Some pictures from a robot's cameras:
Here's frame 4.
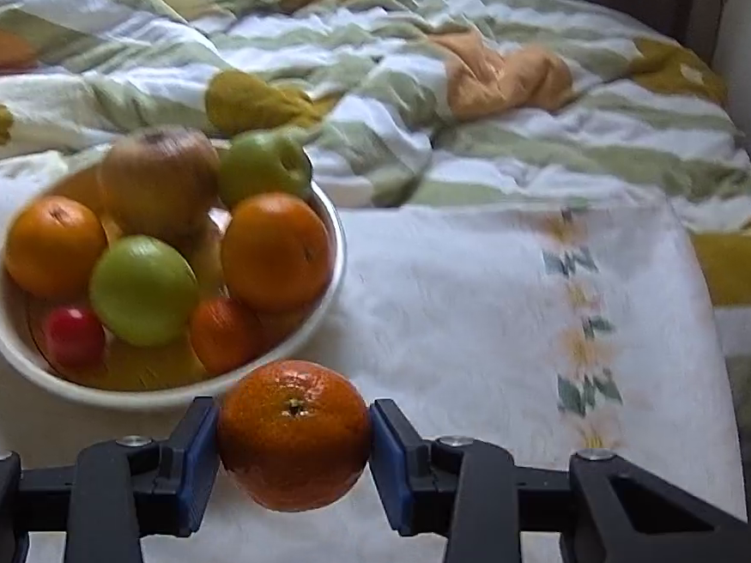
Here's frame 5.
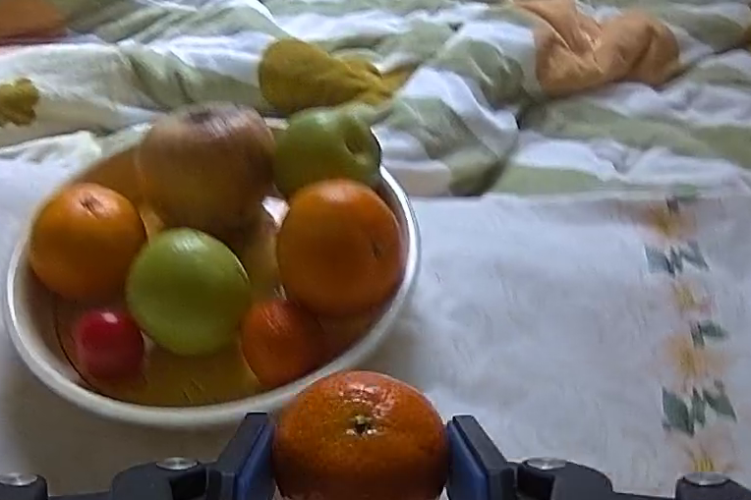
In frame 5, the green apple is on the left.
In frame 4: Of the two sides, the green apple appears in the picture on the left.
